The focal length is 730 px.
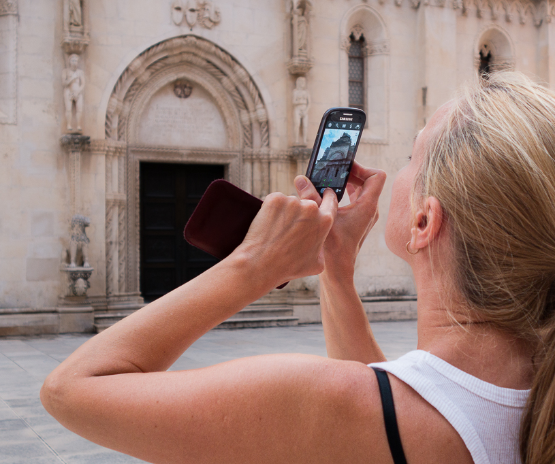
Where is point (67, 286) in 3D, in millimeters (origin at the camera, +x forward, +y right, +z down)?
(12749, -3713, 958)

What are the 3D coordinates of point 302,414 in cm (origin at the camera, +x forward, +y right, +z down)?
(98, 3, 24)

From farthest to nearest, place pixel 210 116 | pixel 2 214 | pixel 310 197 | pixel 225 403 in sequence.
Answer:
pixel 210 116 > pixel 2 214 > pixel 310 197 > pixel 225 403

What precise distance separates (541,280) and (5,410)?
6.49 metres

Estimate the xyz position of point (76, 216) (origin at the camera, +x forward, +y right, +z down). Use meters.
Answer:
(12.79, -3.57, -0.28)

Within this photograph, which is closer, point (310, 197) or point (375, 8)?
point (310, 197)

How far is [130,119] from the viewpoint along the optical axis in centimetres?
1400

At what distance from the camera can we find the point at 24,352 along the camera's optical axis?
10.5 meters

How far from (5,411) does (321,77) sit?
34.8 feet

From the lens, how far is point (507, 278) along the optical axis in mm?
1097

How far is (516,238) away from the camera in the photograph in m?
1.07

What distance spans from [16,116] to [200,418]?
42.3ft

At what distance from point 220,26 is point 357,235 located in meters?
13.6

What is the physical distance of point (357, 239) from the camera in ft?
5.01

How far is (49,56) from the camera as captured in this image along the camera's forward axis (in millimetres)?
13072

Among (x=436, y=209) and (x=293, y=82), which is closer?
(x=436, y=209)

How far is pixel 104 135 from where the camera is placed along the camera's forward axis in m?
13.4

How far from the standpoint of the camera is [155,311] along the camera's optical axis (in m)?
1.06

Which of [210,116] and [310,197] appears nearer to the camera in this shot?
[310,197]

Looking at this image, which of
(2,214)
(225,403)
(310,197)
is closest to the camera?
(225,403)

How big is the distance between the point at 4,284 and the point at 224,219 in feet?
40.5

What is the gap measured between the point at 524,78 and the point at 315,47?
572 inches

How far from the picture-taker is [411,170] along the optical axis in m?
1.25
